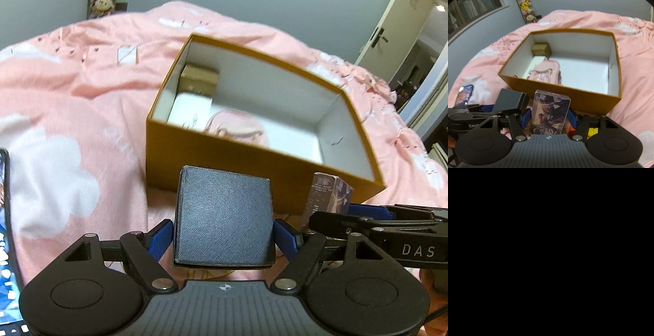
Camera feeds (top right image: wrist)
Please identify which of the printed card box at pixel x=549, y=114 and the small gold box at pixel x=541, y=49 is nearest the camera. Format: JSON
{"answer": "printed card box"}
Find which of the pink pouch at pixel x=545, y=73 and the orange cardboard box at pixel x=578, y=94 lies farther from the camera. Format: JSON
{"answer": "pink pouch"}
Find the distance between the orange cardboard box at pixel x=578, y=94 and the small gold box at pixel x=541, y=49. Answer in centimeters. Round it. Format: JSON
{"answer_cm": 24}
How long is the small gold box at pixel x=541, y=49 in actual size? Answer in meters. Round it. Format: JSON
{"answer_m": 0.08}
